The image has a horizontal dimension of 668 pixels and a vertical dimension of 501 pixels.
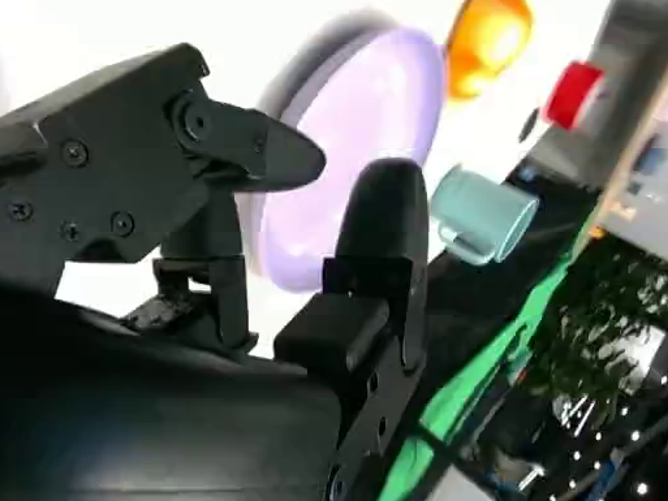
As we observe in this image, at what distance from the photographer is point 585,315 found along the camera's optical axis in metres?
3.838

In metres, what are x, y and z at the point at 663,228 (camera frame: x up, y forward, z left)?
(0.106, 2.363, -1.563)

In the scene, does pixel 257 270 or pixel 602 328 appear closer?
pixel 257 270

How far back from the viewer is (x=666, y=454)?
4.328 m

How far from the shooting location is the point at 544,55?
62.0cm

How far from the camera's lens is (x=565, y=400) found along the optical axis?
4.133 m

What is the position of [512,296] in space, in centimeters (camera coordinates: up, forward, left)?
(-9.5, 104.6, -37.1)

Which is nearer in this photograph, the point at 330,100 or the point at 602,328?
the point at 330,100

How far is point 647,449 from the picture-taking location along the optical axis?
439.5cm

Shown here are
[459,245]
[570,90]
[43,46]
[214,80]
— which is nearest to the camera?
[43,46]

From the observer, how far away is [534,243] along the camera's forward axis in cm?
110.9

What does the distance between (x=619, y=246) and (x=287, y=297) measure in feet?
12.718

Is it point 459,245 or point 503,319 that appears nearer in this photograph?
point 459,245

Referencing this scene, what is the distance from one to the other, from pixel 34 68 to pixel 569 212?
3.824 feet

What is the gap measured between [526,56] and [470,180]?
15.4cm

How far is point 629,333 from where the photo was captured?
4.010 meters

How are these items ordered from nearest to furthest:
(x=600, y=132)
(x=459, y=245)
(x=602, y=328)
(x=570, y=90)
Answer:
(x=459, y=245)
(x=570, y=90)
(x=600, y=132)
(x=602, y=328)

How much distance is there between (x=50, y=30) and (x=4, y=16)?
0.014m

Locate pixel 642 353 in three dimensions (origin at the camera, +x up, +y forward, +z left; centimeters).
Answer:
(-86.6, 414.4, -259.7)

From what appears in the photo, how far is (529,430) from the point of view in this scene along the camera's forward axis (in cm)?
319.2

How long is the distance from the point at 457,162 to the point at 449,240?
0.090m

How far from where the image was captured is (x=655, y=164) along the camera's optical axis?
2111 mm

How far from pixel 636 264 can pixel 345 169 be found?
4.018m
